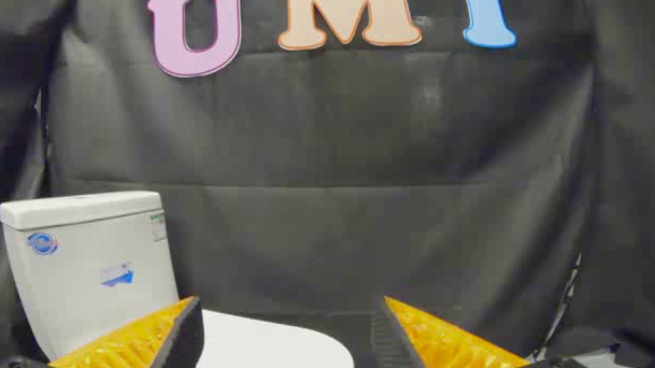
Distance of the black cloth wall at [354, 133] from the lens (m)? Round it.

approximately 0.80 m

How far into the scene is the surface at [582, 56], counting from the camera (m)? Round it.

approximately 0.75 m

Tell me the distance from the viewpoint to the surface at [461, 123]. I need it in m. Round it.

approximately 0.79 m

i need the depth for the surface at [485, 297]
I need it in m. Round it.

approximately 0.83 m

